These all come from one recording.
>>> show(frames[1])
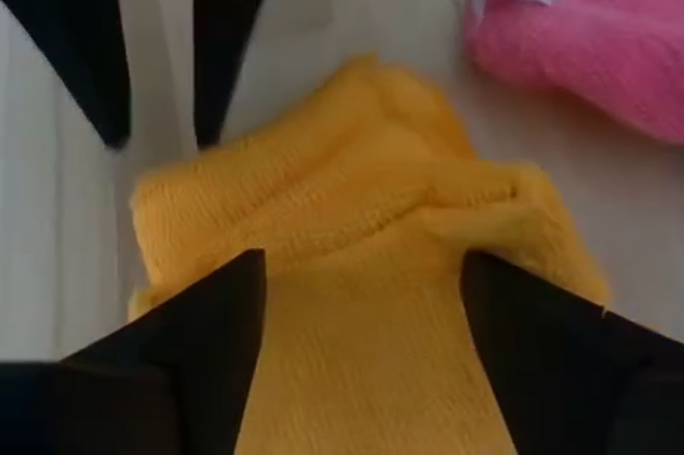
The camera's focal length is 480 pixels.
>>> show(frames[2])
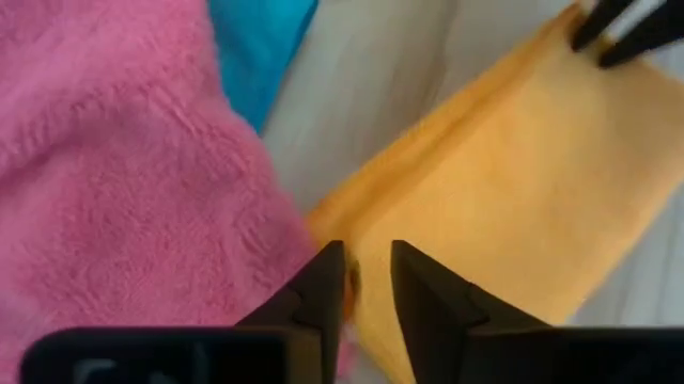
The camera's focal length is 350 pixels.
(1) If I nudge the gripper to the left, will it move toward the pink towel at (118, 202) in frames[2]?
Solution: yes
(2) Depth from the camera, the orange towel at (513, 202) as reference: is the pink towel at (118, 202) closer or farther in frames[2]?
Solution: closer
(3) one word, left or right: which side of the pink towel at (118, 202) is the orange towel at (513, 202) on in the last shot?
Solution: right
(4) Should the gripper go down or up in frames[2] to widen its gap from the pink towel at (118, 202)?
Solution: down
